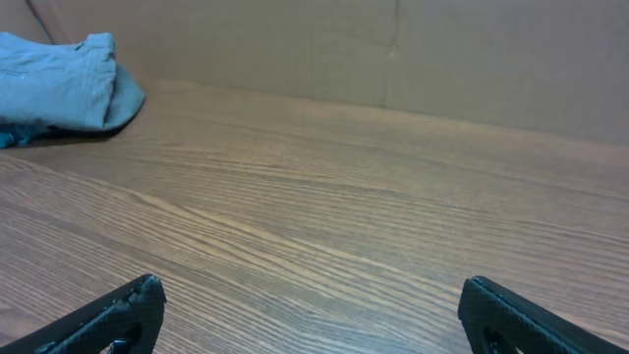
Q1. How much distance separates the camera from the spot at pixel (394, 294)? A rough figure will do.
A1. 28 centimetres

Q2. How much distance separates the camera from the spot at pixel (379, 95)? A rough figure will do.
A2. 61 centimetres

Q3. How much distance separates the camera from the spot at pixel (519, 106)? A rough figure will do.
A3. 53 centimetres

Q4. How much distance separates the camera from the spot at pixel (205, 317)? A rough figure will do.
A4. 27 centimetres

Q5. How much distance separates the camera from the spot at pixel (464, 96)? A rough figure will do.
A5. 55 centimetres

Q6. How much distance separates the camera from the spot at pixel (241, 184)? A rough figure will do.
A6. 42 centimetres

